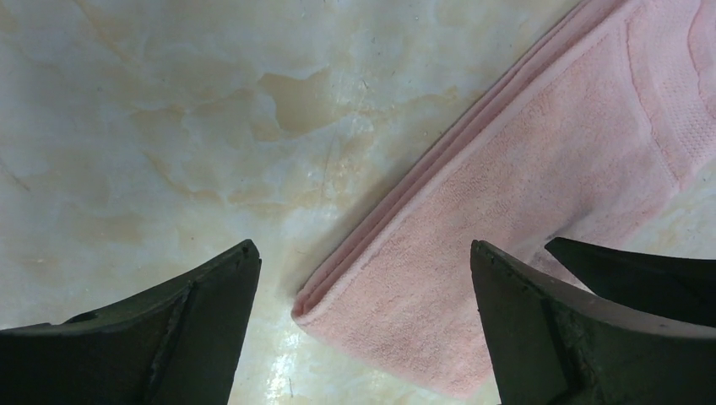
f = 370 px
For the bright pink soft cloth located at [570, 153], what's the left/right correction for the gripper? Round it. Right: 14 centimetres.
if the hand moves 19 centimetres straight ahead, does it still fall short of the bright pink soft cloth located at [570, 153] No.
